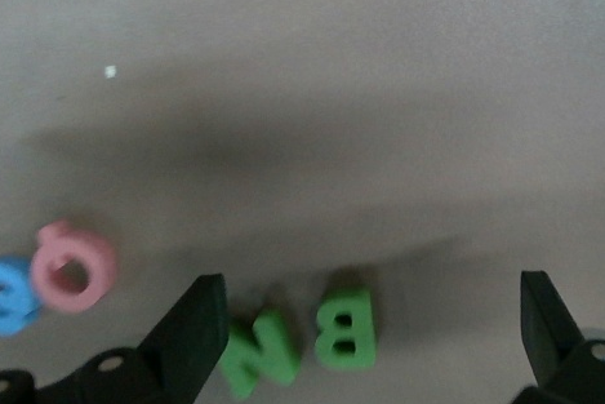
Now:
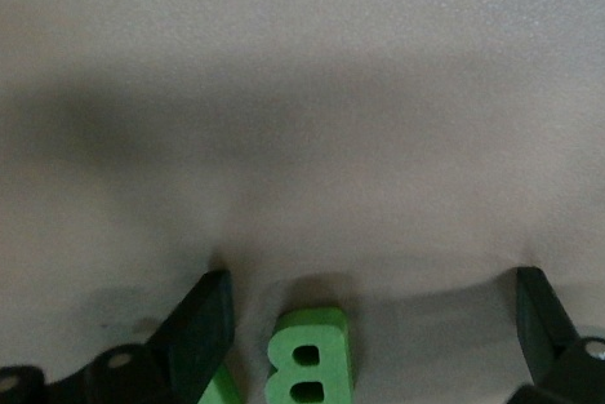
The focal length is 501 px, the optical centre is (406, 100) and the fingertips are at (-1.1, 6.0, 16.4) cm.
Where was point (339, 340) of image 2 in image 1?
[366, 310]
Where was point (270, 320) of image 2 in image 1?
[317, 297]
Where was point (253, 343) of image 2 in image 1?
[305, 311]
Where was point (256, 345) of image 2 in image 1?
[307, 312]
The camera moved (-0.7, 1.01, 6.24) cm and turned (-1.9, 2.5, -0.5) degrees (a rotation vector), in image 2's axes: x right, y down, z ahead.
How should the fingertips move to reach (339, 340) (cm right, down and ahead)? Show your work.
Same point in image 1: (366, 310)
Lens distortion: small
With the camera's turn undone = (366, 310) rotated by (1.9, -2.5, 0.5) degrees = (343, 291)
Disparity in y = 291 - 340 = -49 px
Pixels from centre = 291 - 100 = 191 px
Depth = (focal length * move down - pixels from centre * move ahead) / disparity = (501 * 1.01 - 191 * 6.24) / (-49) = (506.01 - 1191.84) / (-49) = -685.83 / (-49) = 14.0 cm
Right of the camera = (x - centre x) * depth / focal length = (339 - 406) * 14.0 / 501 = -1.9 cm
Down from the camera = (y - centre y) * depth / focal length = (340 - 100) * 14.0 / 501 = 6.7 cm
From the fingertips = (right, down, depth) - fingertips = (-1.9, 6.7, 14.0) - (-1.1, 6.0, 16.4) = (-0.8, 0.7, -2.4) cm
Between the fingers? yes
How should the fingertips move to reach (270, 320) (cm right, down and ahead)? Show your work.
Same point in image 1: (317, 297)
Lens distortion: small
With the camera's turn undone = (317, 297) rotated by (1.9, -2.5, 0.5) degrees = (294, 279)
Disparity in y = 279 - 320 = -41 px
Pixels from centre = 279 - 100 = 179 px
Depth = (focal length * move down - pixels from centre * move ahead) / disparity = (501 * 1.01 - 179 * 6.24) / (-41) = (506.01 - 1116.96) / (-41) = -610.95 / (-41) = 14.9 cm
Right of the camera = (x - centre x) * depth / focal length = (270 - 406) * 14.9 / 501 = -4.0 cm
Down from the camera = (y - centre y) * depth / focal length = (320 - 100) * 14.9 / 501 = 6.5 cm
From the fingertips = (right, down, depth) - fingertips = (-4.0, 6.5, 14.9) - (-1.1, 6.0, 16.4) = (-2.9, 0.5, -1.5) cm
Between the fingers? maybe
